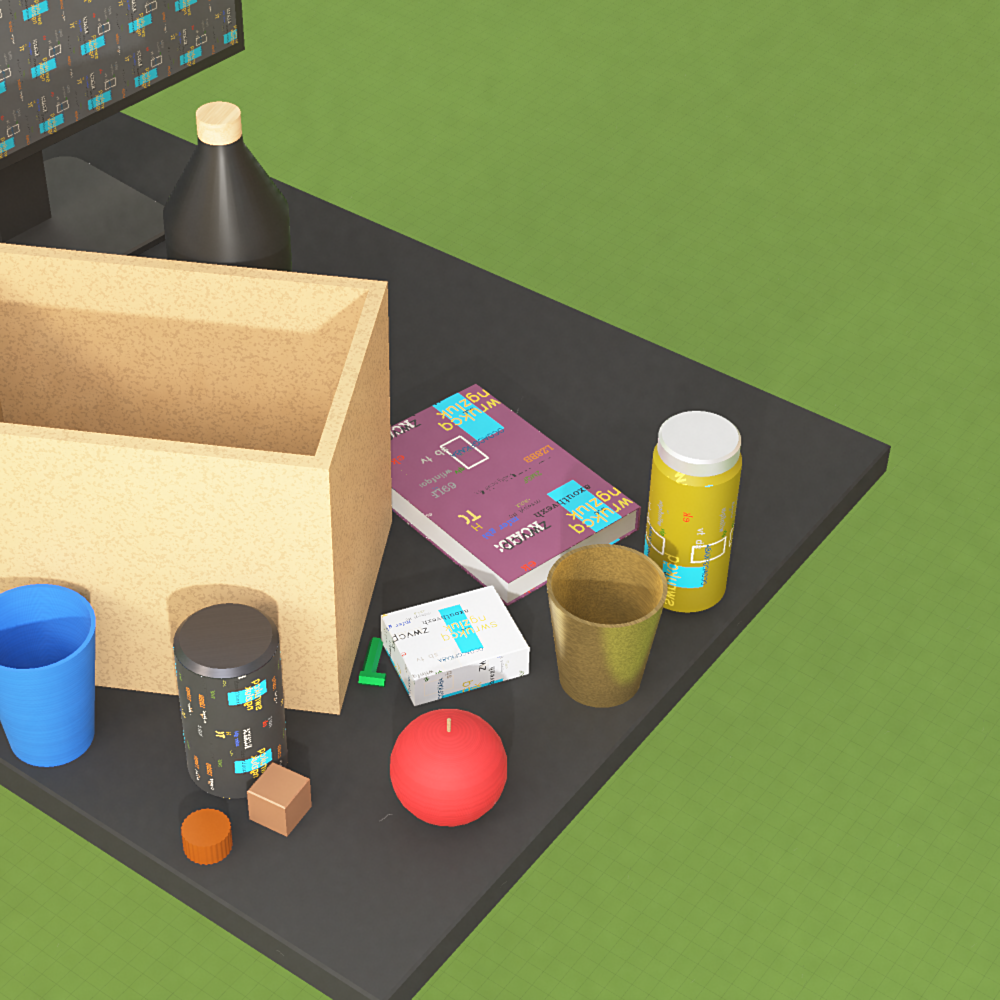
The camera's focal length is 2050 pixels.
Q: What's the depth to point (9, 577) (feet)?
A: Somewhere near 4.4 feet.
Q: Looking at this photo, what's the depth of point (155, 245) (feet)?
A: Looks like 5.9 feet.
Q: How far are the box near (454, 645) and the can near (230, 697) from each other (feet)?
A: I'd say 0.6 feet.
